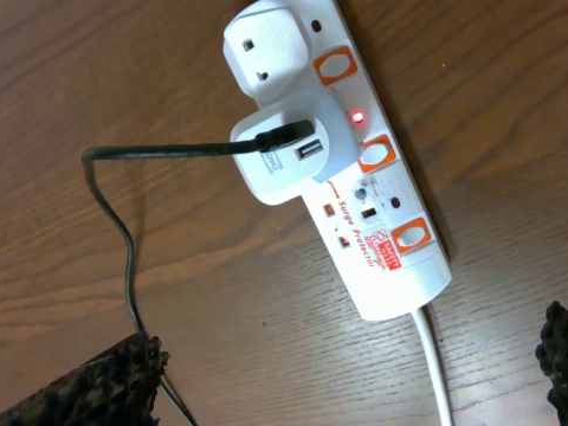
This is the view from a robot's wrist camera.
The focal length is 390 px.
(1) left or right of the gripper, the small narrow white power strip at x=295, y=63?
Solution: left
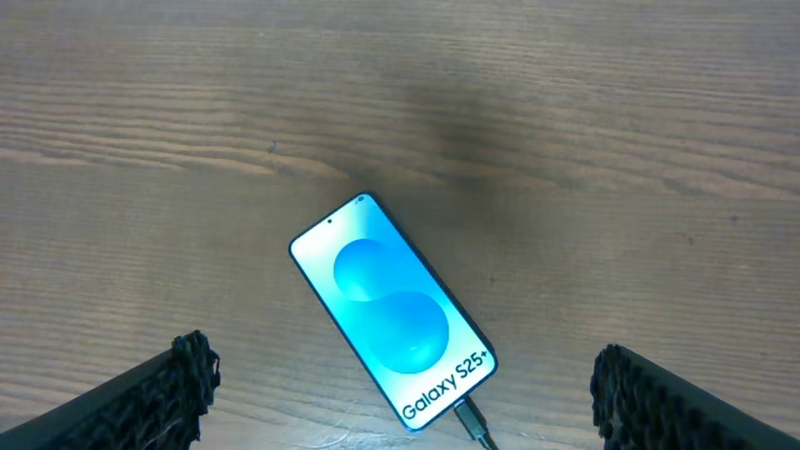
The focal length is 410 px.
(2) left or right of the gripper, the thin connector?
Solution: right
